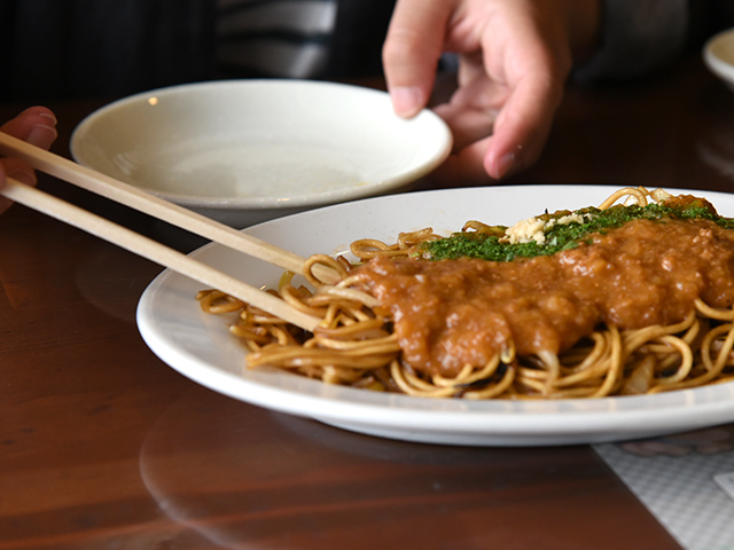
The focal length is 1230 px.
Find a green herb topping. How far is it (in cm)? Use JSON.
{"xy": [562, 229], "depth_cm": 42.0}
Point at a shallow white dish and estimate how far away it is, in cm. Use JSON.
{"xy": [260, 144], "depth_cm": 57.6}
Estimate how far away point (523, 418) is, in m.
0.34
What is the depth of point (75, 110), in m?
0.65
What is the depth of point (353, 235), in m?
0.46
